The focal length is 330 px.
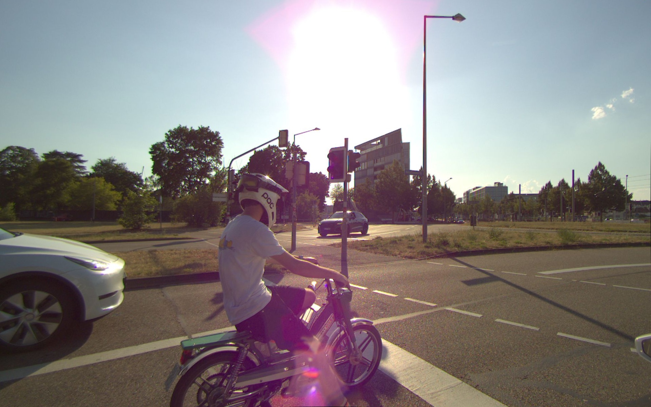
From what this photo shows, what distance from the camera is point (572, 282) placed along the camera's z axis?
270 inches

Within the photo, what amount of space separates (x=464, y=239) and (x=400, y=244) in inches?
118

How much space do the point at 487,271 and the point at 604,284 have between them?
2121 millimetres

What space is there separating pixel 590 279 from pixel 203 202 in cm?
2962

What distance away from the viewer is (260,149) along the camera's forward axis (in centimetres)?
6962

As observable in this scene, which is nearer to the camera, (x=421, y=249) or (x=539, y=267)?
(x=539, y=267)

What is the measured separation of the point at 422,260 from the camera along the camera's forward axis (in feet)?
30.8

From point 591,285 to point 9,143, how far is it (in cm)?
9847

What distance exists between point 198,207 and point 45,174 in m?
57.3

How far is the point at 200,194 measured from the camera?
32.9 meters

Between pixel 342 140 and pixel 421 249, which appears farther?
pixel 421 249

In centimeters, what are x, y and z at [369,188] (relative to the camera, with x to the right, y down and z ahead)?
(826, -339, 6659)

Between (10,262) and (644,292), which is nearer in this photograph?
(10,262)

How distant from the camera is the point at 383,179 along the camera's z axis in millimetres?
72527

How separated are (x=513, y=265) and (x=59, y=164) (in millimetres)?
84955

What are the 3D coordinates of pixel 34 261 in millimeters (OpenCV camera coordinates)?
(-2957, 538, 3367)

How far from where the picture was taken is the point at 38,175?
72.0 meters

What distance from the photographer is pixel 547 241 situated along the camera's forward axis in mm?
13679

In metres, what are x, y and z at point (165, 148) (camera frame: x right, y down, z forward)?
(-34.91, -11.85, 71.72)

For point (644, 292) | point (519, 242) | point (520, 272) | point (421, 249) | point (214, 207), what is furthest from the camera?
point (214, 207)

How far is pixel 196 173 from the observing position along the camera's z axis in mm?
72566

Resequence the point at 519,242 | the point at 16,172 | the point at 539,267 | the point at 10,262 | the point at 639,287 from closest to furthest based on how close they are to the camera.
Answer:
the point at 10,262
the point at 639,287
the point at 539,267
the point at 519,242
the point at 16,172

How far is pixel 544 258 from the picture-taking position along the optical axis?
33.0ft
